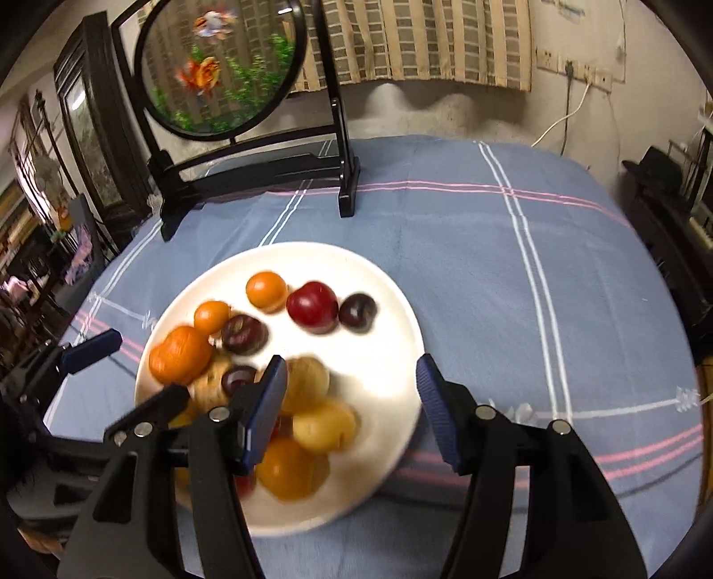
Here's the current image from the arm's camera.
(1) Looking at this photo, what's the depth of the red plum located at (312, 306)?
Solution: Its depth is about 207 mm.
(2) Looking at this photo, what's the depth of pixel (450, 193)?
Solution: Its depth is about 327 mm.
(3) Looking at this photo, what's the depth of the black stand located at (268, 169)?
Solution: Its depth is about 385 mm.
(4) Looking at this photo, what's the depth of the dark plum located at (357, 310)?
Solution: Its depth is about 210 mm.
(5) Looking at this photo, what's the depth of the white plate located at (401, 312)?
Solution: Its depth is about 197 mm.
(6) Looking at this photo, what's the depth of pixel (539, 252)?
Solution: Its depth is about 238 mm.
